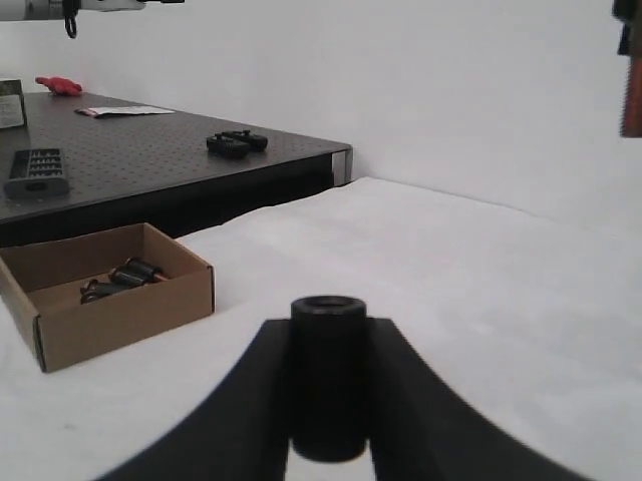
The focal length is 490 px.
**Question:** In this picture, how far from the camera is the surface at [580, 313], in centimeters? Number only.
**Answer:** 50.6

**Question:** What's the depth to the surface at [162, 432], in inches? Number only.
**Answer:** 13.3

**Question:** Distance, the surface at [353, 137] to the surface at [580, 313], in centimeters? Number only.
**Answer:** 59.8

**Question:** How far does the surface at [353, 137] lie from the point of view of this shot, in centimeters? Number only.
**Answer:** 100.6

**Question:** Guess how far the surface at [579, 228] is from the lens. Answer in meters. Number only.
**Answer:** 0.742

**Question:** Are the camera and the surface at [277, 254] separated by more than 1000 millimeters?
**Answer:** No

